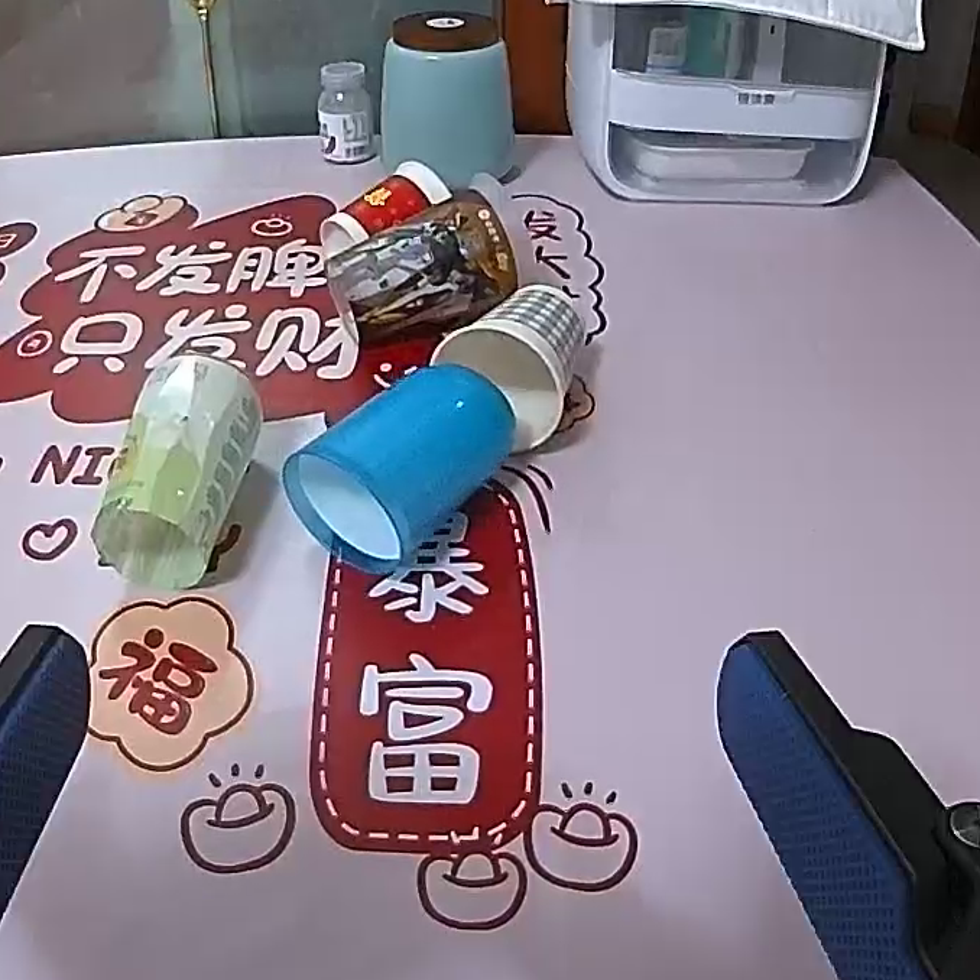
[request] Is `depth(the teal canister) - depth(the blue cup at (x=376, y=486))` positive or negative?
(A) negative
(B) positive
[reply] (B)
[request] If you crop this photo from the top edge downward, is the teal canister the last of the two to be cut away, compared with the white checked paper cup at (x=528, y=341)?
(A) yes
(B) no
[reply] (B)
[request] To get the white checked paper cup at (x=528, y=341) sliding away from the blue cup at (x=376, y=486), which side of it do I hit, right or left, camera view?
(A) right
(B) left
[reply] (B)
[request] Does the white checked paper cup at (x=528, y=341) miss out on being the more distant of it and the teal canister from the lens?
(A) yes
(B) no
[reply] (A)
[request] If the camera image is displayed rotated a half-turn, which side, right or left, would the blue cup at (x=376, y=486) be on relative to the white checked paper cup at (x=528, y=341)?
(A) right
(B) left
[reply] (A)
